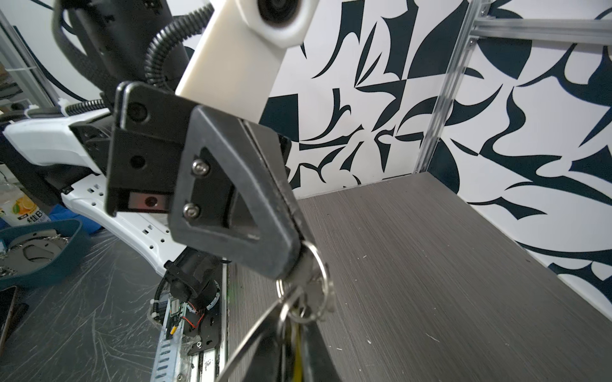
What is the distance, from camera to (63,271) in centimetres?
51.7

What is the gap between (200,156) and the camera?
0.325 ft

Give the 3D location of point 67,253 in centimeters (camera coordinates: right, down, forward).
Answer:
(-54.4, 13.7, 51.9)

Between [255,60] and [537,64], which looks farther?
[537,64]

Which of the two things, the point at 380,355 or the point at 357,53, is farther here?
the point at 357,53

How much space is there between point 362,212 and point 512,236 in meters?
0.386

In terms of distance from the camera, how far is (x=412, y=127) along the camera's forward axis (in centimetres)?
73.0

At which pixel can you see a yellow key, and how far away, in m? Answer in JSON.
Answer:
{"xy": [297, 360], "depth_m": 0.070}

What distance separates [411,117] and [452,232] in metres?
0.362

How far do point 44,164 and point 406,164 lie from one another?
0.952 m

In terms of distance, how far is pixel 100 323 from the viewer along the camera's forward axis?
444mm

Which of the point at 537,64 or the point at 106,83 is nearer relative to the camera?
the point at 106,83

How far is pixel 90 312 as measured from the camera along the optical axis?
46.3 centimetres

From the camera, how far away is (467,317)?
418 mm

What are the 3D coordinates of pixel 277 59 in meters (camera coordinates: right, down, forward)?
(-0.008, -0.071, 0.121)

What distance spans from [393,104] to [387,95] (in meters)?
0.042

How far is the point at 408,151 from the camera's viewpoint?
0.787 metres

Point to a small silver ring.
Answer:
[321,265]

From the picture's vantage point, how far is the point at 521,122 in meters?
0.513
